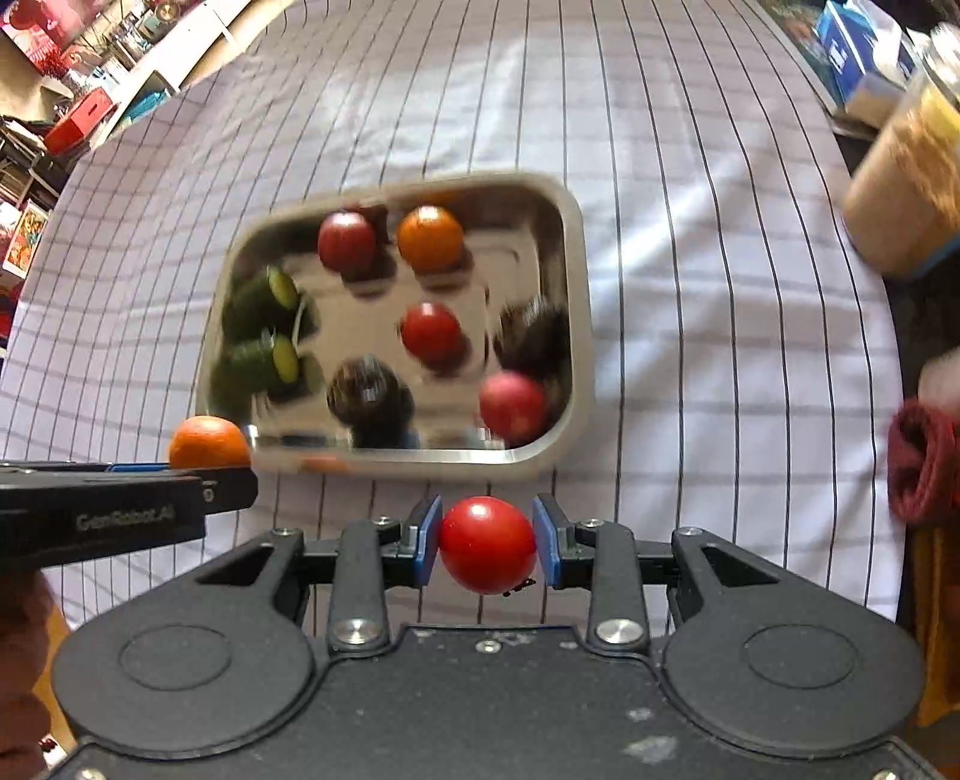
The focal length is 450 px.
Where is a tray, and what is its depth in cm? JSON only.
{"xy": [521, 223], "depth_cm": 27.2}
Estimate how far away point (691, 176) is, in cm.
27.3
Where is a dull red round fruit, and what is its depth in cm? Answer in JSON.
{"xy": [345, 239], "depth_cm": 26.6}
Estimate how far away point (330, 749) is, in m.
0.035
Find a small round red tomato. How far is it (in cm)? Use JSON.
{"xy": [488, 545], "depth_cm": 11.2}
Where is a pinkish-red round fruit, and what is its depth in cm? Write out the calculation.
Position in the image: (511, 399)
Endpoints: (513, 371), (513, 444)
Size in the image = 444 − 371 = 73 px
Real size ≈ 3.8 cm
Distance from the camera = focal length × real size ÷ size in the image = 450 × 3.8 ÷ 73 = 23.4 cm
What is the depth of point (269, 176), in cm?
34.8
